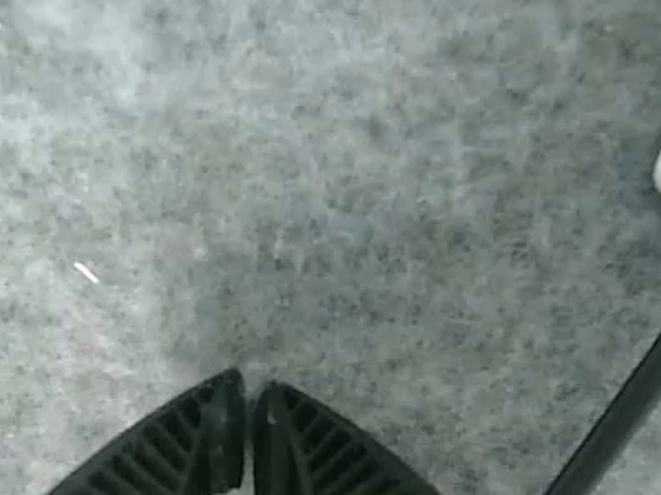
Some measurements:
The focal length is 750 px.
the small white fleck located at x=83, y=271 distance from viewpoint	11 cm
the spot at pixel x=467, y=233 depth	11 cm
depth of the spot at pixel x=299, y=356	12 cm
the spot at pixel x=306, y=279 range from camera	11 cm
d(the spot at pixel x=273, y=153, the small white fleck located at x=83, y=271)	3 cm
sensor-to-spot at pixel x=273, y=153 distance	11 cm
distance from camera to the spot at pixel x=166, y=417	11 cm
